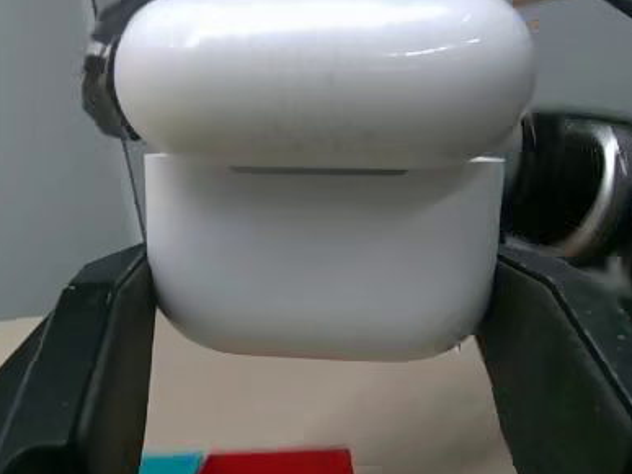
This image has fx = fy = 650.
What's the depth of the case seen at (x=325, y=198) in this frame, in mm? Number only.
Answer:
84
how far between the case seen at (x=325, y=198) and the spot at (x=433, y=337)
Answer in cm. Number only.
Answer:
2.4
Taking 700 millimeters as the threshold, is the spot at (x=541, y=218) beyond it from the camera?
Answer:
no
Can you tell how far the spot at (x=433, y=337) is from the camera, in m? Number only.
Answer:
0.089
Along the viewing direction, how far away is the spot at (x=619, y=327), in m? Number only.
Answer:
0.072
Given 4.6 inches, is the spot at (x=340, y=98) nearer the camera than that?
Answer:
yes
